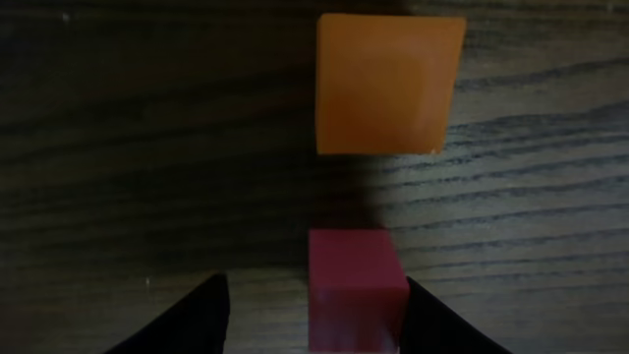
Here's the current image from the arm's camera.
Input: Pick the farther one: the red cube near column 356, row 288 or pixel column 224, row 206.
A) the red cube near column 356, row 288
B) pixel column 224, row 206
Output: B
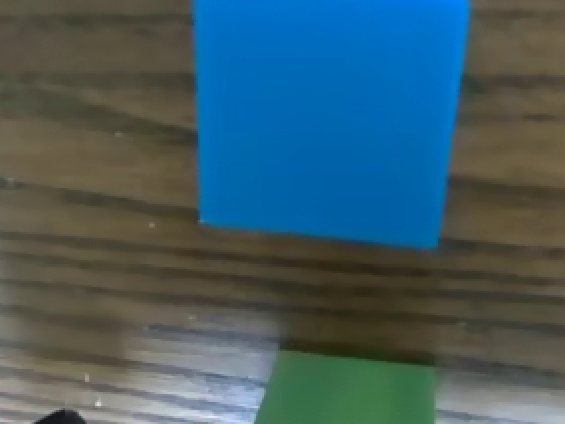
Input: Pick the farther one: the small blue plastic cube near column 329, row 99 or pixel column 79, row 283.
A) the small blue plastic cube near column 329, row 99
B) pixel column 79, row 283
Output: B
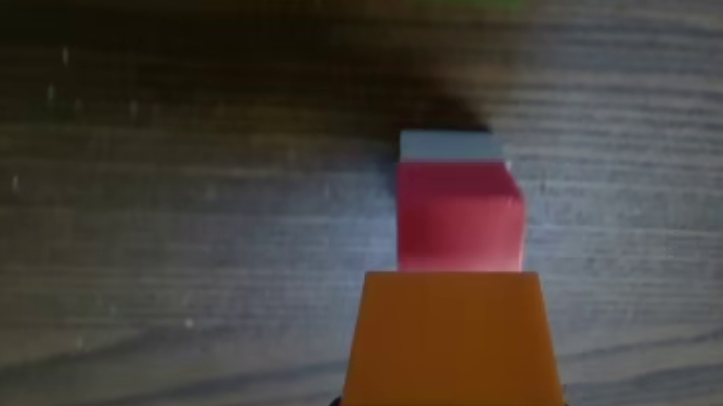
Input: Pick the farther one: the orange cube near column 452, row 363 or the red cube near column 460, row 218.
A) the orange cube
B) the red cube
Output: B
